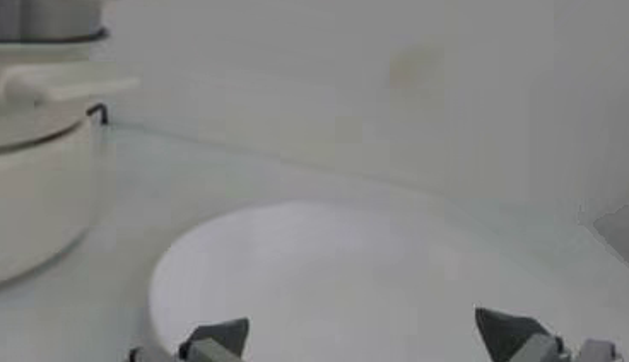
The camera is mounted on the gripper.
The spot at pixel column 217, row 12 sits 66.8 centimetres from the camera.
The plate @ column 370, row 280 lies at roughly 43.0 centimetres from the camera.
The spot at pixel column 204, row 28 is at a depth of 67.3 centimetres.
The camera's distance to the spot at pixel column 436, row 64 is greater than its distance to the spot at pixel column 383, row 308 by 25.6 centimetres.
In this photo, of the spot at pixel column 571, row 77 and the spot at pixel column 455, row 304, the more distant one is the spot at pixel column 571, row 77.
